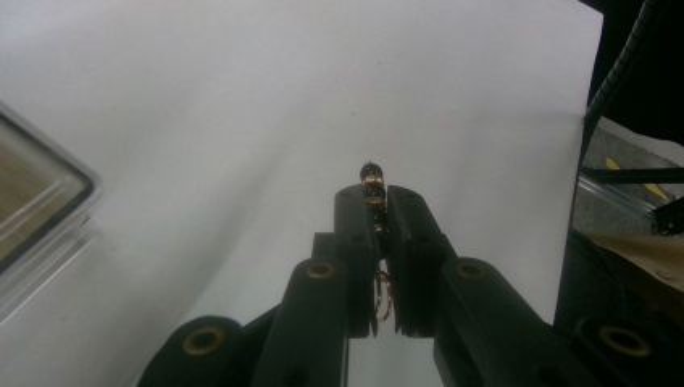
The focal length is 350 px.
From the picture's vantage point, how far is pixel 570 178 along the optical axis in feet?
0.833

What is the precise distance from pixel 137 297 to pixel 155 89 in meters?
0.124

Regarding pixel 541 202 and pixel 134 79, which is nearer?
pixel 134 79

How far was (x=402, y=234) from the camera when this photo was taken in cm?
8.6

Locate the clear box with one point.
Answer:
[31,207]

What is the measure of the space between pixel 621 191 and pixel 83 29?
150.8 cm

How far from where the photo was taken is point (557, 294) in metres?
0.202

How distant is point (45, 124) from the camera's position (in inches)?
7.16

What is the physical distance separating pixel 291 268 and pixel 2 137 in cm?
11.9

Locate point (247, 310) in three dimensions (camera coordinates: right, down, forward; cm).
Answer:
(-4.3, 5.4, 16.1)

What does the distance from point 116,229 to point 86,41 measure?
0.133m

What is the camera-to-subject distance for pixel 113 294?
0.496 ft

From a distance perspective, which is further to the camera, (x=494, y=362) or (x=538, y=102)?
(x=538, y=102)

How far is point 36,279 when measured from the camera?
0.147 metres

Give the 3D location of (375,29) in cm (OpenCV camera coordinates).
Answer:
(2.7, -13.6, 29.0)

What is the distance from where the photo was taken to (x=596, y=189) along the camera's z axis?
1.201 m

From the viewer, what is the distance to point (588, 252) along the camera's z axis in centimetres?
34.5

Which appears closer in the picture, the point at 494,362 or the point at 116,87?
the point at 494,362
